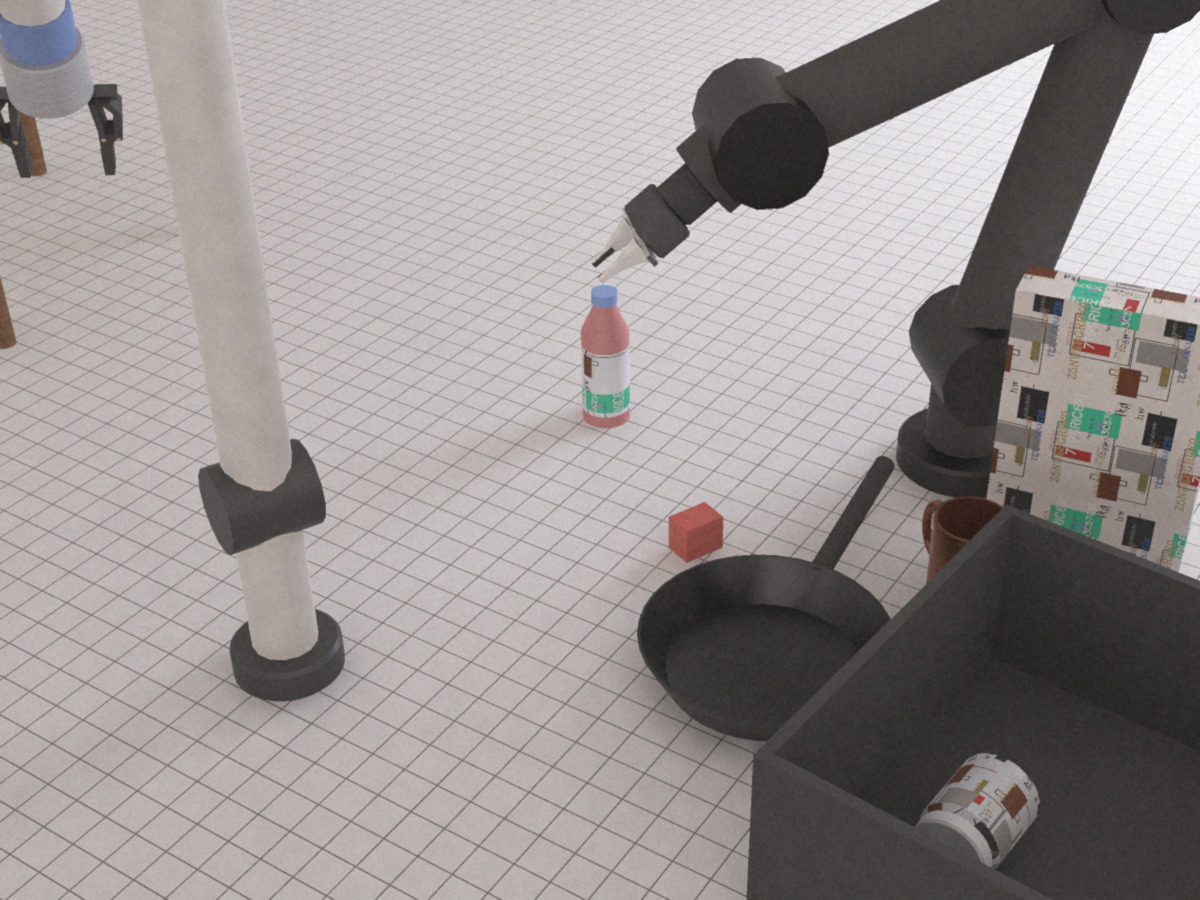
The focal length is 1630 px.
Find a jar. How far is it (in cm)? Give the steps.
Pixel: (983, 809)
Edge pixels: (948, 782), (1019, 838)
Apparent size = sqrt((1019 - 948)**2 + (838 - 782)**2) = 90 px
Real size ~ 7.0 cm
Depth = focal length * real size / apparent size = 1630 * 7.0 / 90 = 126.8 cm
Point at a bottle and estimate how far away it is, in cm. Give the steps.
Pixel: (605, 361)
Edge pixels: (581, 357), (629, 355)
Apparent size = sqrt((629 - 581)**2 + (357 - 355)**2) = 48 px
Real size ~ 5.4 cm
Depth = focal length * real size / apparent size = 1630 * 5.4 / 48 = 183.4 cm
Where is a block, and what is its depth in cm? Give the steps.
Pixel: (695, 532)
Edge pixels: (668, 543), (723, 520)
Apparent size = sqrt((723 - 668)**2 + (543 - 520)**2) = 60 px
Real size ~ 6.2 cm
Depth = focal length * real size / apparent size = 1630 * 6.2 / 60 = 168.4 cm
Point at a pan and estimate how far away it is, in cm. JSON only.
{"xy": [761, 628], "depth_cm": 158.6}
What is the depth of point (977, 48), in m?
1.510
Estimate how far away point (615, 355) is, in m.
1.841
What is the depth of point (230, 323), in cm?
131.5
